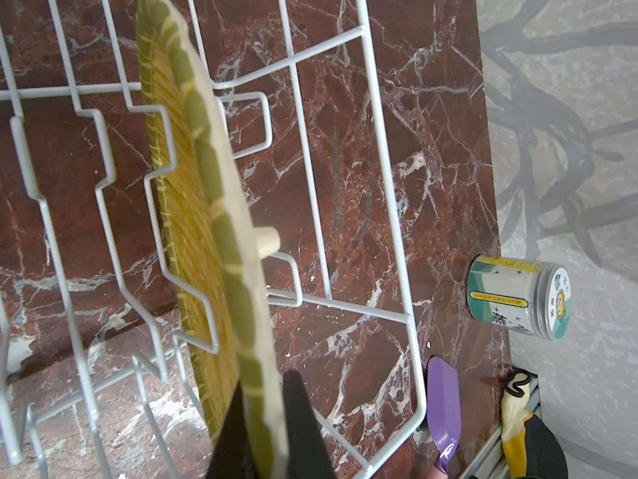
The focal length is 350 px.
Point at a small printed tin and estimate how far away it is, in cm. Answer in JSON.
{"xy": [517, 291], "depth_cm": 40.2}
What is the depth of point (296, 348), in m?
0.29
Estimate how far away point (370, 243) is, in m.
0.35
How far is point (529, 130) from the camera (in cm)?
51.7
